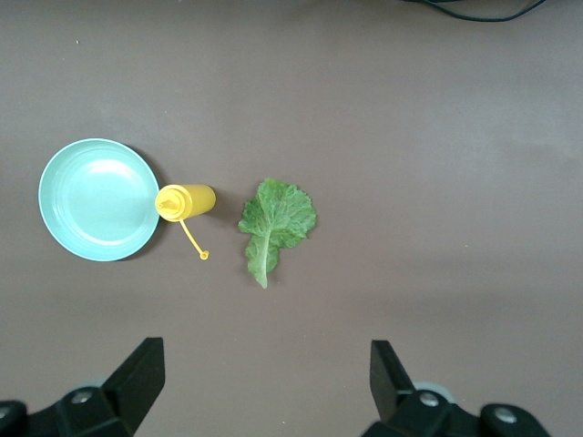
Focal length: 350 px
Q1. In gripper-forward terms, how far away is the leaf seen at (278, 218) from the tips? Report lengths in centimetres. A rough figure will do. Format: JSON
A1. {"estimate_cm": 41}

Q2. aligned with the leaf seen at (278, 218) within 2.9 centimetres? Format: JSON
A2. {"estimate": true}

